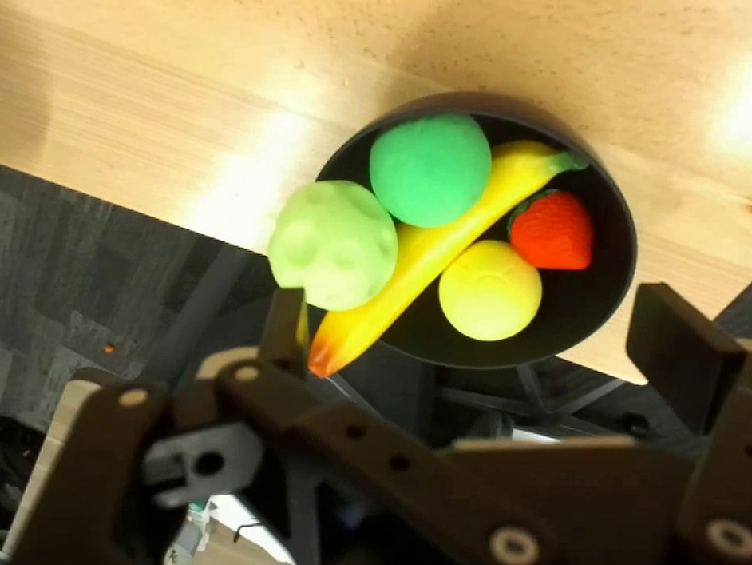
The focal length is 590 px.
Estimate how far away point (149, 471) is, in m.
0.086
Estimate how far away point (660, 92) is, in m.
0.289
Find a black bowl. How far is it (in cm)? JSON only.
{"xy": [584, 294], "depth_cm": 33.1}
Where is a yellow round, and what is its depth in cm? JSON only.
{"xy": [488, 288], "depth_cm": 33.5}
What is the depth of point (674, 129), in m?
0.299
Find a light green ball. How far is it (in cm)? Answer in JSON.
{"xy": [432, 153], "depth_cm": 28.2}
